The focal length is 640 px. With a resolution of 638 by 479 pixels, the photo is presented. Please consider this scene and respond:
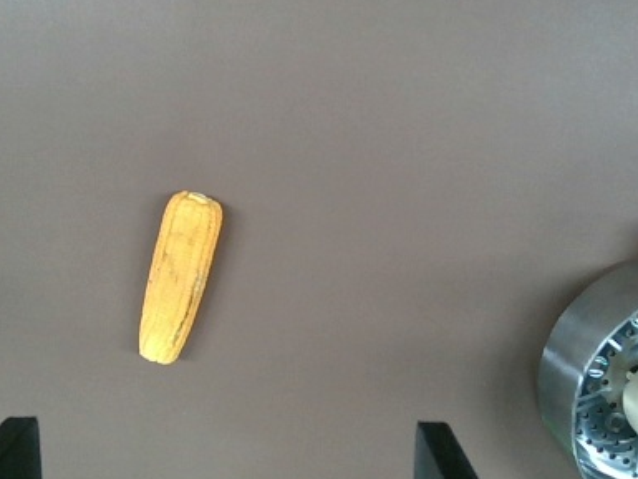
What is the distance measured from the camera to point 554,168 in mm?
576

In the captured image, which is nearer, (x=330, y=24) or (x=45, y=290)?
(x=330, y=24)

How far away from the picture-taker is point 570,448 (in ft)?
1.862

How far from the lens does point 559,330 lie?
59.7 centimetres

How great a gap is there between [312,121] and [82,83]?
0.671 ft

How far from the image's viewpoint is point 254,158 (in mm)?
563

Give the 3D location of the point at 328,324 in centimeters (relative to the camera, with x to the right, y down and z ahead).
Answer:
(0.8, 7.8, 60.2)

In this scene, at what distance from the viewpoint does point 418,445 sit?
0.149 m

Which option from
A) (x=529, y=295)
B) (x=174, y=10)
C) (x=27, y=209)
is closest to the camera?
(x=174, y=10)

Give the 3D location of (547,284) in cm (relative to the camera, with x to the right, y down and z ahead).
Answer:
(20.8, 4.0, 60.2)

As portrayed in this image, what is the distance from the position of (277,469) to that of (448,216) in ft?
0.969

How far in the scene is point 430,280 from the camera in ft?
1.956

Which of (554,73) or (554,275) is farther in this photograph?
(554,275)

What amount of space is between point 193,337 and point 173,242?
0.111 meters

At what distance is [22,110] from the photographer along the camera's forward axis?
0.545m

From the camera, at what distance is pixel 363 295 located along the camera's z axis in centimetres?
59.7

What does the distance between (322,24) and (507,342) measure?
1.101 ft

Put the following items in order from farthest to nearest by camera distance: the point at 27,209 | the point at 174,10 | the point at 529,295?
1. the point at 529,295
2. the point at 27,209
3. the point at 174,10

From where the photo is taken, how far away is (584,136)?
1.874 feet

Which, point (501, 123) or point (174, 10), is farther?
point (501, 123)

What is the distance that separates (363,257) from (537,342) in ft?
0.598

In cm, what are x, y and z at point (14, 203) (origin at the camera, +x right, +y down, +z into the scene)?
(-27.7, -3.3, 56.3)

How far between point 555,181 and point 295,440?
341mm
